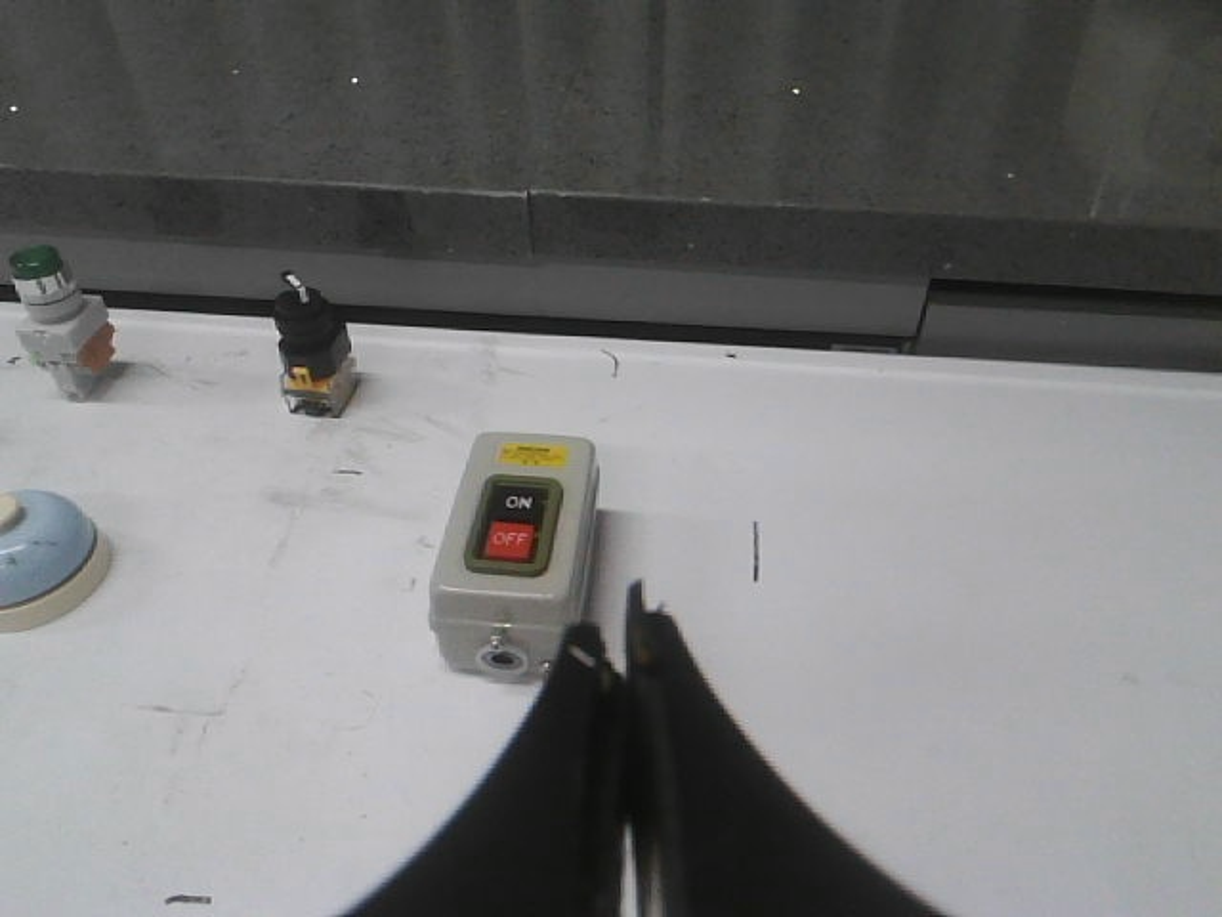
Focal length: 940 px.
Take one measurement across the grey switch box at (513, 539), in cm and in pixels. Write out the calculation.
Actual size ~ 10.8 cm
Edges: (502, 683), (522, 433)
Apparent size = sqrt((522 - 502)**2 + (683 - 433)**2) = 251 px
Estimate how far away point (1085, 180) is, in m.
0.517
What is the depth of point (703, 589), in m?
0.422
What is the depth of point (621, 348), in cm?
56.3
